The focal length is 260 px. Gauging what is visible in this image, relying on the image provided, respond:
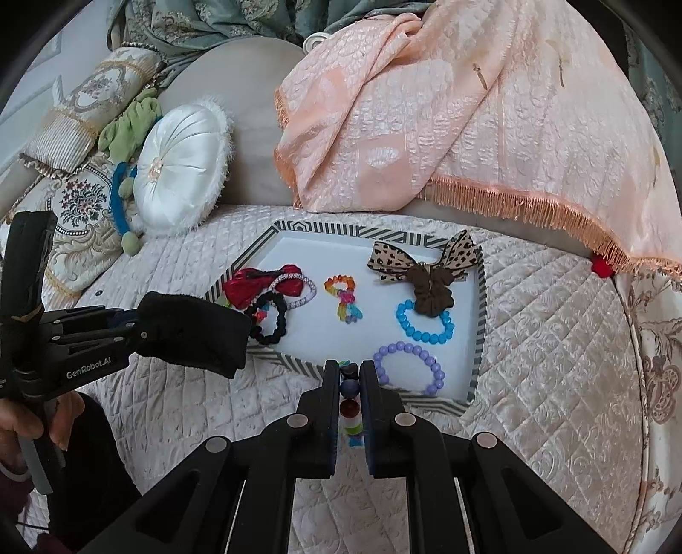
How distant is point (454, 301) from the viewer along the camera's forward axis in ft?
0.898

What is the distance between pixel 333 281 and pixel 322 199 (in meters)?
0.233

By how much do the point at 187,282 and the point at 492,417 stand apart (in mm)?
492

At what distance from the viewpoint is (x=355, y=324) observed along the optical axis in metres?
0.298

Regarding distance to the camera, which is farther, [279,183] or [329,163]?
[279,183]

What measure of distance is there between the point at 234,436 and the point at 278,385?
0.072 meters

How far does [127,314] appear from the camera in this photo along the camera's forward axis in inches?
6.27

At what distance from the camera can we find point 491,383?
0.225m

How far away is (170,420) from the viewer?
0.227 metres

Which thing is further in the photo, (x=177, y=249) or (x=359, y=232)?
(x=177, y=249)

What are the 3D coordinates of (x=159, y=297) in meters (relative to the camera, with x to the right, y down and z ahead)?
(-0.147, -0.004, 0.173)

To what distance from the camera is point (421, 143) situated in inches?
13.71

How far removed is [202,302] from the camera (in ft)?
0.617

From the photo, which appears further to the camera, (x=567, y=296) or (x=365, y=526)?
(x=567, y=296)

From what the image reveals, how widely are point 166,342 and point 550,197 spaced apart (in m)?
0.519

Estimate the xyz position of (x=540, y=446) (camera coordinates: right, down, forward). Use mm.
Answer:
(183, 134, 165)

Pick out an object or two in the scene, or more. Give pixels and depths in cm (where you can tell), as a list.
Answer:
- leopard bow (391,258): 32.4 cm
- multicoloured bead bracelet (349,386)

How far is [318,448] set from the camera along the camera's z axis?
6.9 centimetres
